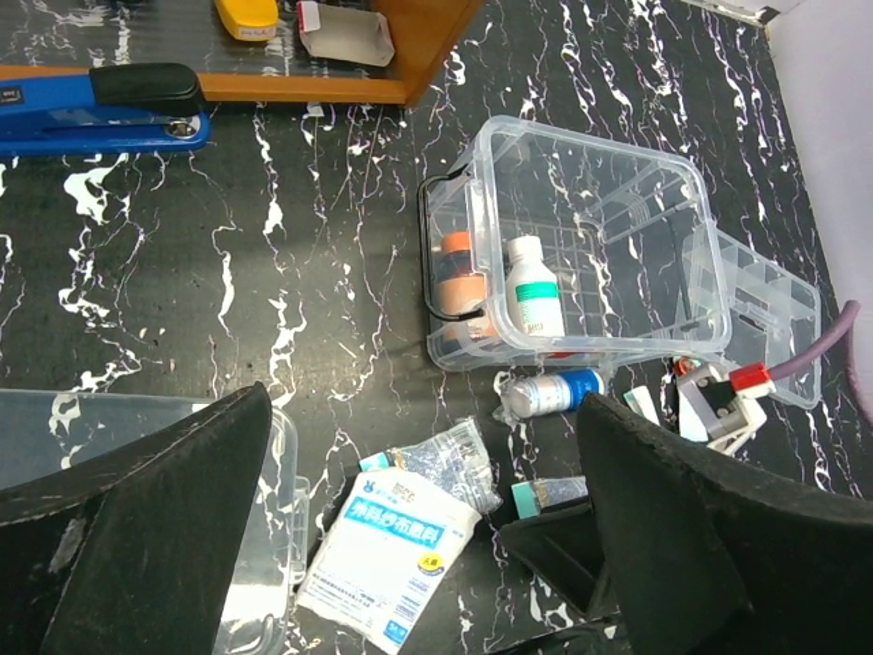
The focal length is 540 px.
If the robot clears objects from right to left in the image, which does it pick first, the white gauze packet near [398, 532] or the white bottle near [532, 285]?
The white bottle.
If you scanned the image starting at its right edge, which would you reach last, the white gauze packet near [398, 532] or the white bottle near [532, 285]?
The white gauze packet.
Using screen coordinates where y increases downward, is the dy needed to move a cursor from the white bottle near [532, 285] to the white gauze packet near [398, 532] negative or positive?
Positive.
